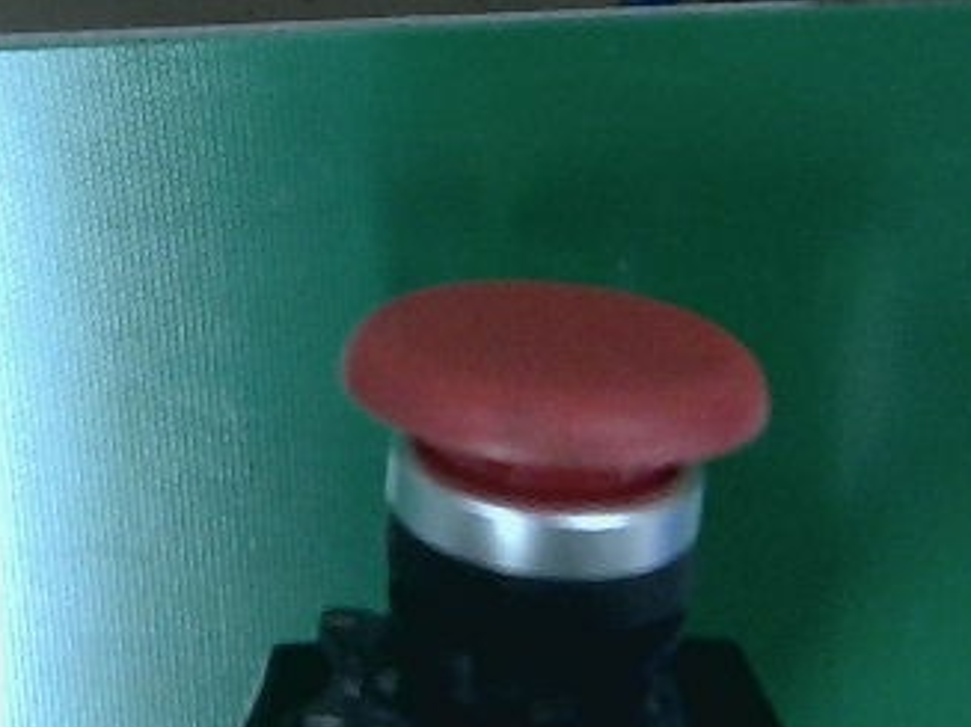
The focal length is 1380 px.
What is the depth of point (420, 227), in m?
0.166
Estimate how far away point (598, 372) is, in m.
0.135
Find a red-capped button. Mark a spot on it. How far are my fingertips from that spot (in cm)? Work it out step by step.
Where the fingertips would meet: at (499, 725), depth ≈ 16.0 cm
Red-capped button: at (547, 393), depth ≈ 13.2 cm
Forward = object depth - fingertip depth = 13.2 - 16.0 = -2.8 cm
Right of the fingertips ≈ 0.2 cm
Down from the fingertips ≈ -4.2 cm
Distance = √(forward² + right² + down²) = √((-2.8)² + 0.2² + (-4.2)²) = 5.1 cm
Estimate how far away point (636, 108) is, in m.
0.161
